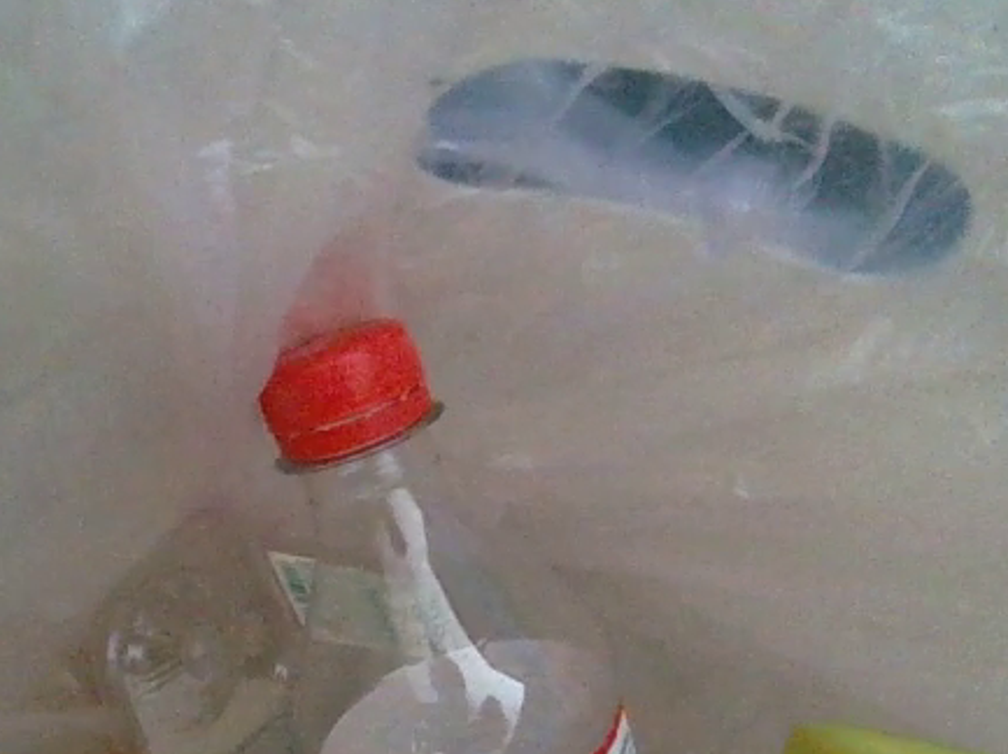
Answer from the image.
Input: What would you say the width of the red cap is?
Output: about 2.8 cm
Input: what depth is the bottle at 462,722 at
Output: about 15.8 cm
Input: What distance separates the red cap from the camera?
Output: about 15.5 cm
